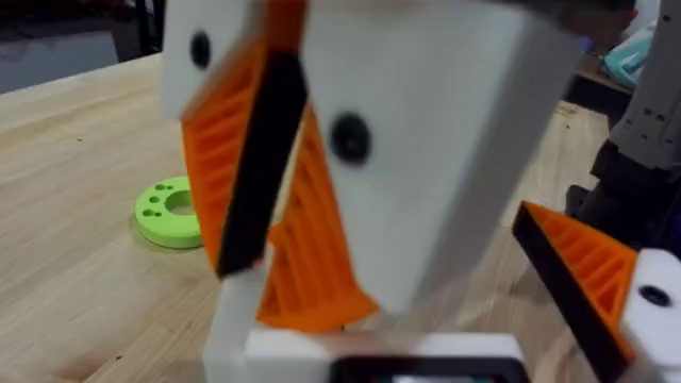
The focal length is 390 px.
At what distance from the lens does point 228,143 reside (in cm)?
13.0

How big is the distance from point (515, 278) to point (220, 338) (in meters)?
0.37

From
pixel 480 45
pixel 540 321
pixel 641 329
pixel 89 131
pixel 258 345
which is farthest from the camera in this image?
pixel 89 131

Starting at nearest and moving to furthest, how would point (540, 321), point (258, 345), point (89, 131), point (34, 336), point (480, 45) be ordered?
point (480, 45) < point (258, 345) < point (34, 336) < point (540, 321) < point (89, 131)

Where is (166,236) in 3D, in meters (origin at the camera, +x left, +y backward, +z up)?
(0.151, -0.341, -0.036)

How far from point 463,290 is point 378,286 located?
1.032 ft

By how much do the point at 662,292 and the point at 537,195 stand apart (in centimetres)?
39.6

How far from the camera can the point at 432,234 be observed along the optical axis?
7.7cm

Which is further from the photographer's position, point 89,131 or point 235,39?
point 89,131

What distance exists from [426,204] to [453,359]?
0.04 m

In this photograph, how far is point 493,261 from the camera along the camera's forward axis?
0.41 m

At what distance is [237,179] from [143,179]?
0.35 meters

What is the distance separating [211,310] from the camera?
1.020ft

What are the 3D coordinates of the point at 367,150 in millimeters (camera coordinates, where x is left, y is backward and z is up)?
(-6, -81, 9)

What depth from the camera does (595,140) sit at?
2.354ft

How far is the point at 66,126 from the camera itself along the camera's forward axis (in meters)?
0.47

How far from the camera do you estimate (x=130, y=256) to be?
1.105ft

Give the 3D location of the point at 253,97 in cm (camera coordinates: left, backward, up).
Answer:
(2.4, -10.9, 2.8)

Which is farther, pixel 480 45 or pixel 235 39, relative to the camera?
pixel 235 39

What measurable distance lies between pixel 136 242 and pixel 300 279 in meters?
0.29

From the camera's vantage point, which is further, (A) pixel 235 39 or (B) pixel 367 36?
(A) pixel 235 39

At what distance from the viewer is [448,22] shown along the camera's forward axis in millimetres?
68

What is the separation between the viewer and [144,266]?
0.33 meters
